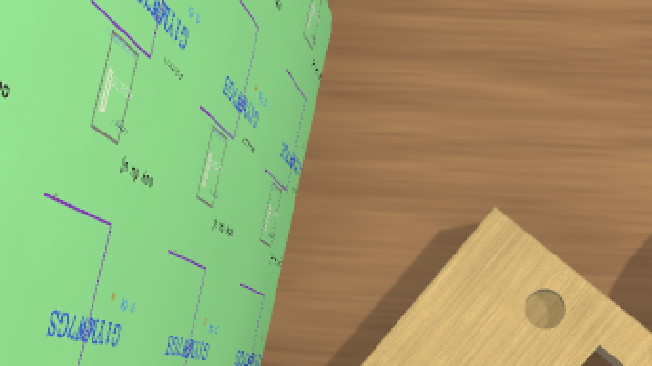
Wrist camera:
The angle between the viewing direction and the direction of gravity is 16°.
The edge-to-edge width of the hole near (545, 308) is 12 mm.
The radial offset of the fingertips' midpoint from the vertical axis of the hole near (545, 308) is 47 mm.
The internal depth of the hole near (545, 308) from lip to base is 6 mm.
